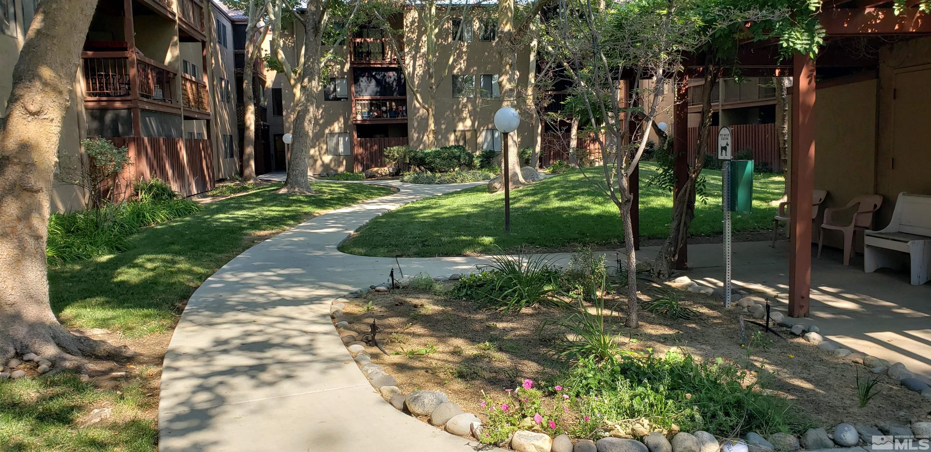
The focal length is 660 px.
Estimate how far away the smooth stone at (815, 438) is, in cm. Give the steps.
Edge pixels: (801, 444), (833, 442)
Physical size ≈ 19.3 cm
Size in pixels = √((833 - 801)² + (444 - 442)²) = 32 px
Distance = focal length · physical size / size in pixels = 660 · 19.3 / 32 = 398.1 cm
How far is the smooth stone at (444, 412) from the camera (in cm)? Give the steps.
Edge pixels: (430, 423), (458, 404)
Physical size ≈ 22.1 cm
Size in pixels = √((458 - 430)² + (423 - 404)²) = 34 px
Distance = focal length · physical size / size in pixels = 660 · 22.1 / 34 = 429.0 cm
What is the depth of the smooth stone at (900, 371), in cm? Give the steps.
Edge pixels: (887, 374), (913, 374)
Physical size ≈ 19.9 cm
Size in pixels = 913 - 887 = 26 px
Distance = focal length · physical size / size in pixels = 660 · 19.9 / 26 = 505.2 cm
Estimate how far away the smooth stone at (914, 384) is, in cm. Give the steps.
Edge pixels: (901, 380), (927, 388)
Physical size ≈ 20.0 cm
Size in pixels = √((927 - 901)² + (388 - 380)²) = 27 px
Distance = focal length · physical size / size in pixels = 660 · 20.0 / 27 = 488.9 cm
